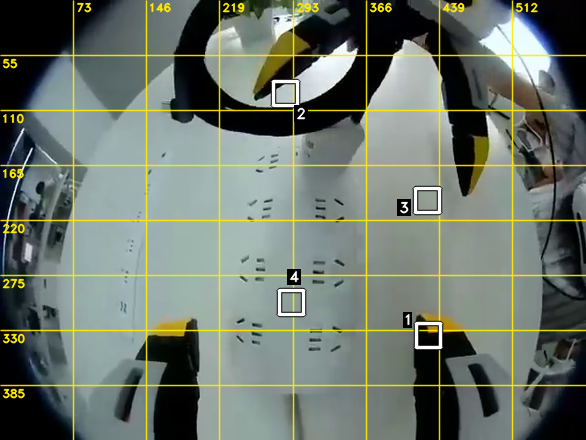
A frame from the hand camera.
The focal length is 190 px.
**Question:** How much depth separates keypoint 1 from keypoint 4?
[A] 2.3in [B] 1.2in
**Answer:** [A]

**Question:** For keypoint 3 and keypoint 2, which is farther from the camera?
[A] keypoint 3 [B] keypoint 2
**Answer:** [B]

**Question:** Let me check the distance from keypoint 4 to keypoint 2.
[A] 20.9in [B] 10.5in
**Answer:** [B]

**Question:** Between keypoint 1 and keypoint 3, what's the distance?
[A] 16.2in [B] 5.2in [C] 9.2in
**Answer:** [B]

